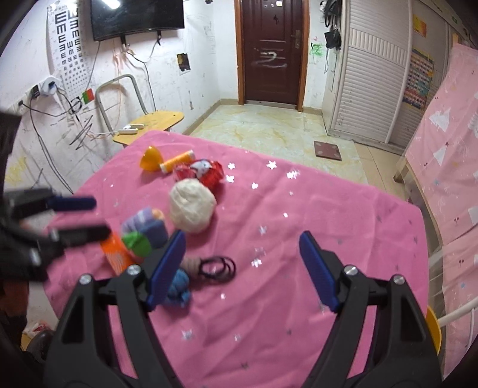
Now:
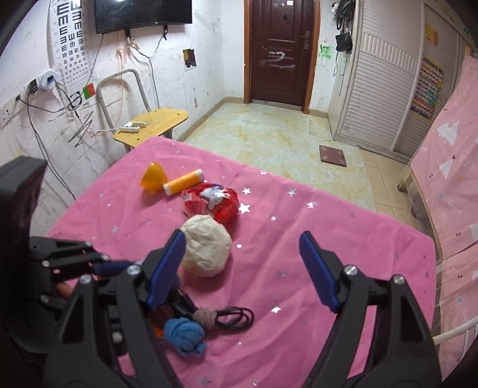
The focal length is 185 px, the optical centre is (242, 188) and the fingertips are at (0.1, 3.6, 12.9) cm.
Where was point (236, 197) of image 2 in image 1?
[221, 168]
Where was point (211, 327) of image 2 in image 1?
[195, 276]
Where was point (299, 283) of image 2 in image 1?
[279, 239]
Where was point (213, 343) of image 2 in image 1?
[197, 294]
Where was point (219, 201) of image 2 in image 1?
[206, 171]
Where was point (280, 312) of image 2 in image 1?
[262, 266]
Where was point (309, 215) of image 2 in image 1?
[289, 184]
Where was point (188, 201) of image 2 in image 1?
[179, 170]
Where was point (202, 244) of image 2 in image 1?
[189, 201]
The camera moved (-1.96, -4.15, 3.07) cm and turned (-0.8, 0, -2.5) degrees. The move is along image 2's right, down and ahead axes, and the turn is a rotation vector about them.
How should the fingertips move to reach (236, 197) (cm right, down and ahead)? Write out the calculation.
Match in image 1: (221, 168)
Lens distortion: small
With the camera's turn undone = (221, 168) rotated by (0.8, 0, 2.5) degrees = (222, 164)
Shift in y = 164 − 197 = -33 px
Pixels from centre = 164 − 188 = -24 px
Depth = (focal length × move down − pixels from centre × move ahead) ÷ shift = (185 × (-4.15) − (-24) × 3.07) ÷ (-33) = (-767.75 − (-73.68)) ÷ (-33) = -694.07 ÷ (-33) = 21.0 cm
Right of the camera = (x − centre x) × depth ÷ focal length = (236 − 242) × 21.0 ÷ 185 = -0.7 cm
Down from the camera = (y − centre y) × depth ÷ focal length = (197 − 188) × 21.0 ÷ 185 = 1.0 cm
From the fingertips = (right, down, depth) − fingertips = (-0.7, 1.0, 21.0) − (0.1, 3.6, 12.9) = (-0.8, -2.6, 8.1) cm
If I closed now, would that point be between the fingertips? no
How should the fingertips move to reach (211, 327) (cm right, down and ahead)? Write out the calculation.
Match in image 1: (195, 276)
Lens distortion: too large to triangulate
Depth by eye ≈ 12.0 cm
Right of the camera ≈ -2.6 cm
Down from the camera ≈ 11.7 cm
From the fingertips = (right, down, depth) − fingertips = (-2.6, 11.7, 12.0) − (0.1, 3.6, 12.9) = (-2.7, 8.1, -0.9) cm
If I closed now, would that point be between the fingertips? no
